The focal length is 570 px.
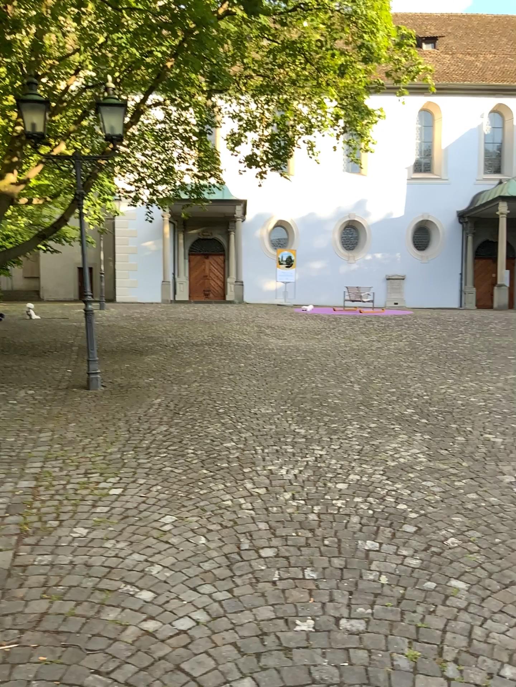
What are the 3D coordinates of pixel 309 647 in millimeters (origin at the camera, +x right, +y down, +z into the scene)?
(190, 1131, 2086)

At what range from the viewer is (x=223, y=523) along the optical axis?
312cm

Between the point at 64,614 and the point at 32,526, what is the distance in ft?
3.15

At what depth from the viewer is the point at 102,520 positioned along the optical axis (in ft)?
10.4

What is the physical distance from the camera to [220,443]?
183 inches

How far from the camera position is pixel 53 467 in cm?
410

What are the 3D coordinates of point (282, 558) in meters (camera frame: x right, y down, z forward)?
(0.12, 1.06, 2.73)

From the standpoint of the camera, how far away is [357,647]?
2.08 m

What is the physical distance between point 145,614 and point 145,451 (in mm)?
2239

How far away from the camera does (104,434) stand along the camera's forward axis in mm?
4914

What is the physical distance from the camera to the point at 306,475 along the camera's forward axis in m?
3.87

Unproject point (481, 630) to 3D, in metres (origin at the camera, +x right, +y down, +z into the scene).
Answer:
(0.85, 1.11, 2.16)

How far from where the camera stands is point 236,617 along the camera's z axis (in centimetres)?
227

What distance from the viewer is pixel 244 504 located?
3.37 metres
